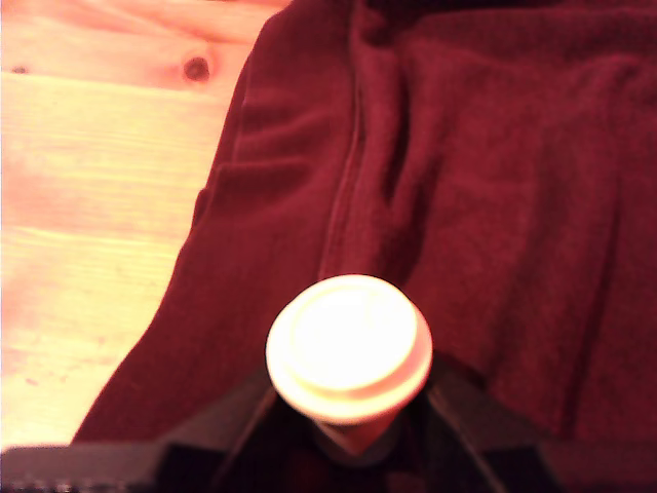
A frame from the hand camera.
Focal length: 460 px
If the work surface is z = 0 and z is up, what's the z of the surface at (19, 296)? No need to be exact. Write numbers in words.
zero inches

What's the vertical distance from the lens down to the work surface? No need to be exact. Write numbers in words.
six inches

